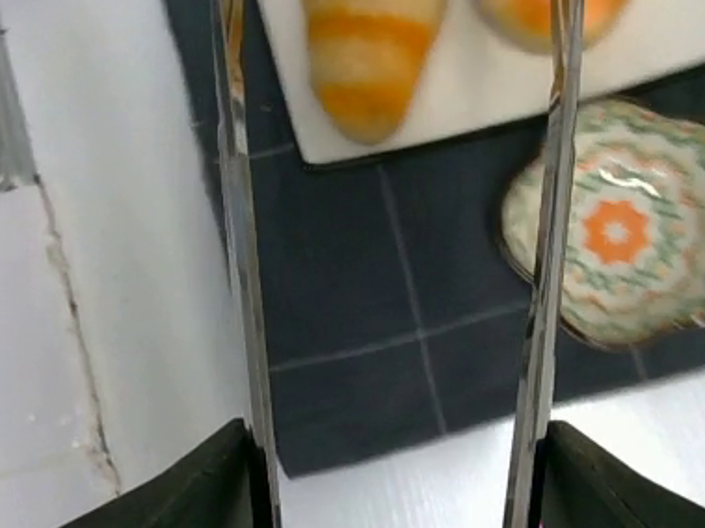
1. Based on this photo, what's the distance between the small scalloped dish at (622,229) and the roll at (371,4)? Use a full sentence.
distance from the small scalloped dish at (622,229) to the roll at (371,4) is roughly 0.139 metres
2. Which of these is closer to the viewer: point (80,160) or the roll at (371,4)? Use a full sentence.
In this photo, of point (80,160) and the roll at (371,4), the one closer to the camera is the roll at (371,4).
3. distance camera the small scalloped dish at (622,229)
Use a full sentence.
Along the camera's viewing axis, the small scalloped dish at (622,229) is 0.309 metres out.
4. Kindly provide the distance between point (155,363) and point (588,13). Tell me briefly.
Point (155,363) and point (588,13) sit about 0.238 metres from each other.
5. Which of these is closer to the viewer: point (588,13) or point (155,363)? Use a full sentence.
From the camera's viewpoint, the closer of point (588,13) and point (155,363) is point (588,13).
